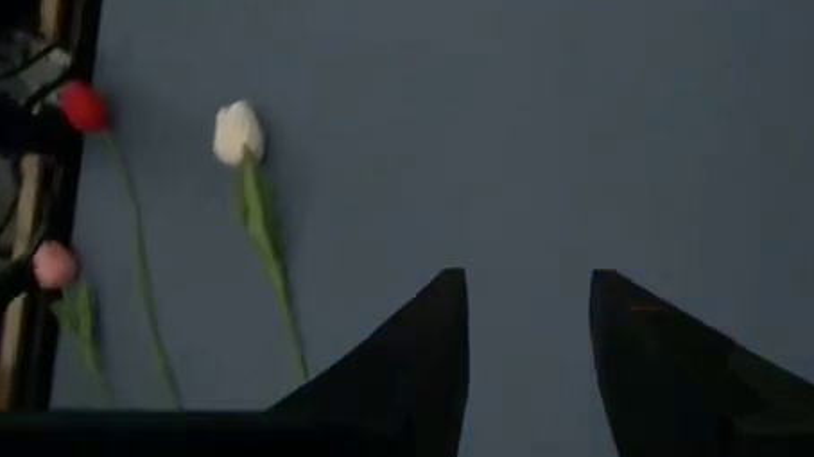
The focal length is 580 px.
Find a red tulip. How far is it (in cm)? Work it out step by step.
Position in the image: (85, 103)
Endpoints: (85, 83), (85, 131)
Span in pixels = 131 - 83 = 48 px
Actual span ≈ 4.6 cm
Depth = focal length · actual span / span in pixels = 580 · 4.6 / 48 = 55.6 cm
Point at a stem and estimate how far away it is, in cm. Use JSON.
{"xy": [133, 192], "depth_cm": 54.8}
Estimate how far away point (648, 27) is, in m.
0.250
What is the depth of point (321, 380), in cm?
6.5
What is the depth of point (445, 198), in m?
0.317
